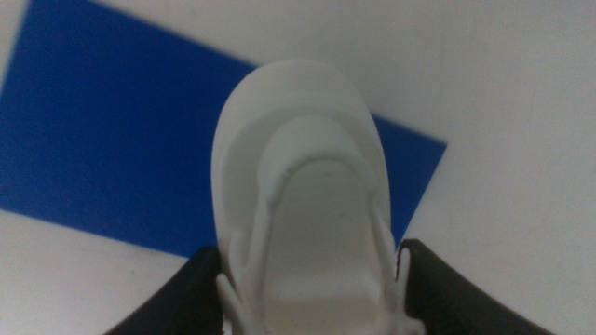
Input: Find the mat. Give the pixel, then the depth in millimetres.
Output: (111, 140), 171 mm
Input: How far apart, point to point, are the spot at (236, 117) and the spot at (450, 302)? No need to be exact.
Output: Approximately 112 mm
